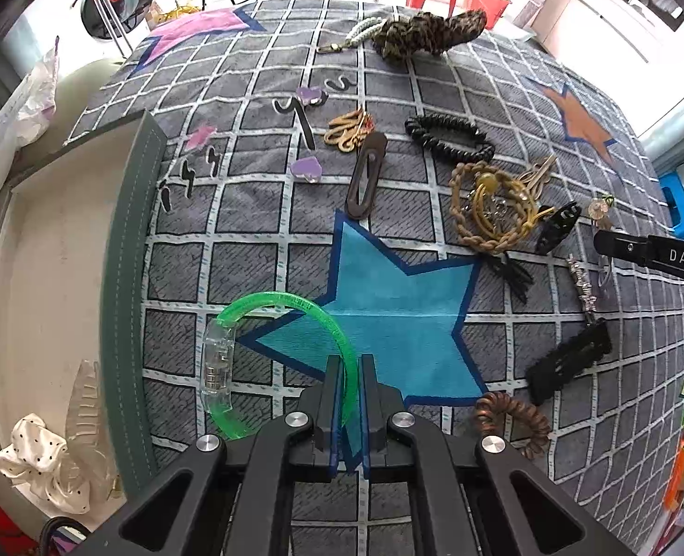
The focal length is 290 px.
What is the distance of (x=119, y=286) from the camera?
0.119 m

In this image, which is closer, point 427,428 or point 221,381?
point 427,428

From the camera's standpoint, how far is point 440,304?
148mm

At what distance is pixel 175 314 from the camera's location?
139mm

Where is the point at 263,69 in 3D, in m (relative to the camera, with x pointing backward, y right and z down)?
(-0.190, -0.067, -0.177)

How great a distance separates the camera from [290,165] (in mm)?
164

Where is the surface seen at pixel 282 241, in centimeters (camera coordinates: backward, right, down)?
(-15.2, -3.2, -2.0)

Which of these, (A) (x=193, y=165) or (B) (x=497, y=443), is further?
(A) (x=193, y=165)

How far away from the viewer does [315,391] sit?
0.097 metres

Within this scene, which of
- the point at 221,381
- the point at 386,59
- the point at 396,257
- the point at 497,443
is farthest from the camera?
the point at 386,59

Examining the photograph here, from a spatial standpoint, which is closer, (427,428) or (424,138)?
(427,428)

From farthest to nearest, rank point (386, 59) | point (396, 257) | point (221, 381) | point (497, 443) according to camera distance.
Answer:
point (386, 59), point (396, 257), point (221, 381), point (497, 443)

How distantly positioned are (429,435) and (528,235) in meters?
0.156

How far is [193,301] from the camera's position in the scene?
0.141 m

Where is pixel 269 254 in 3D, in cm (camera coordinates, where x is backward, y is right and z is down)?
(-15.0, -3.9, -1.3)

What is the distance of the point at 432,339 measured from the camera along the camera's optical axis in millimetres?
143

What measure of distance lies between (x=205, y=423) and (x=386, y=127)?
0.212 m

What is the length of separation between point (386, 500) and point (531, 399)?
104 mm

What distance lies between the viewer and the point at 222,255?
0.148 metres

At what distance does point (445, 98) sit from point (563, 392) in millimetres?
237

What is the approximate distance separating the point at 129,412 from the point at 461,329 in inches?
7.29

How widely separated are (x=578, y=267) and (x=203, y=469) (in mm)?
237

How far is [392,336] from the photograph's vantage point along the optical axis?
143 millimetres
